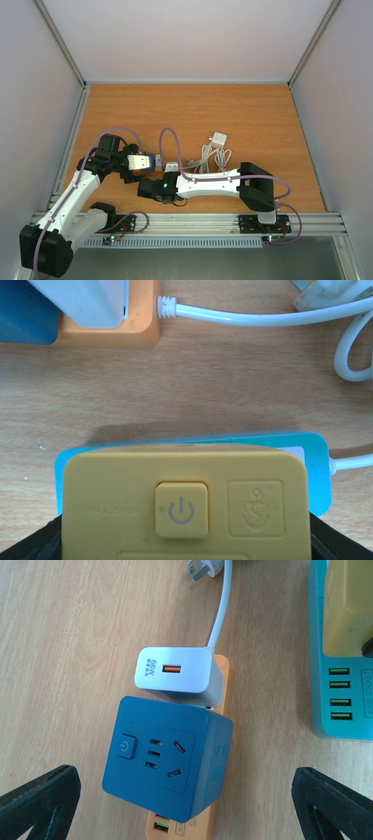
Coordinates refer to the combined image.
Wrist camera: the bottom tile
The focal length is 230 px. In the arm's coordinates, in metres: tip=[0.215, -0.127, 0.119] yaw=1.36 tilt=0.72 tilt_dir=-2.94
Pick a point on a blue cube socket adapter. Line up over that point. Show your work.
Blue cube socket adapter: pixel (169, 758)
Spot straight below the gripper: (200, 772)
Gap right in the picture ≈ -0.017 m
Gap up in the picture ≈ 0.007 m
Picture right, in the arm's axes = (cos(yaw), sin(yaw)) = (cos(1.36), sin(1.36)) = (0.209, 0.978)
Picture up, in the arm's axes = (-sin(yaw), cos(yaw)) = (-0.978, 0.209)
Move = gap right * picture right + gap up * picture up = -0.017 * (0.209, 0.978) + 0.007 * (-0.978, 0.209) = (-0.010, -0.015) m
Goal = tip + move = (0.215, -0.127) + (-0.010, -0.015) = (0.205, -0.142) m
Length of the move = sqrt((-0.010)^2 + (-0.015)^2) = 0.018 m
Lined up before the move (within 0.02 m)? 0.018 < 0.02, so yes
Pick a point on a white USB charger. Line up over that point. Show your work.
White USB charger: pixel (173, 669)
Spot straight below the gripper: (200, 772)
Gap right in the picture ≈ -0.020 m
Gap up in the picture ≈ 0.060 m
Picture right, in the arm's axes = (cos(yaw), sin(yaw)) = (cos(1.36), sin(1.36)) = (0.209, 0.978)
Picture up, in the arm's axes = (-sin(yaw), cos(yaw)) = (-0.978, 0.209)
Move = gap right * picture right + gap up * picture up = -0.020 * (0.209, 0.978) + 0.060 * (-0.978, 0.209) = (-0.063, -0.007) m
Goal = tip + move = (0.215, -0.127) + (-0.063, -0.007) = (0.152, -0.134) m
Length of the move = sqrt((-0.063)^2 + (-0.007)^2) = 0.063 m
Lined up before the move (within 0.02 m)? 0.063 >= 0.02, so no
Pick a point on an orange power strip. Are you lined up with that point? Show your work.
Orange power strip: pixel (192, 829)
Spot straight below the gripper: (200, 772)
Gap right in the picture ≈ -0.024 m
Gap up in the picture ≈ -0.049 m
Picture right, in the arm's axes = (cos(yaw), sin(yaw)) = (cos(1.36), sin(1.36)) = (0.209, 0.978)
Picture up, in the arm's axes = (-sin(yaw), cos(yaw)) = (-0.978, 0.209)
Move = gap right * picture right + gap up * picture up = -0.024 * (0.209, 0.978) + (-0.049) * (-0.978, 0.209) = (0.043, -0.034) m
Goal = tip + move = (0.215, -0.127) + (0.043, -0.034) = (0.258, -0.161) m
Length of the move = sqrt(0.043^2 + (-0.034)^2) = 0.055 m
Lined up (within 0.02 m)? 0.055 >= 0.02, so no
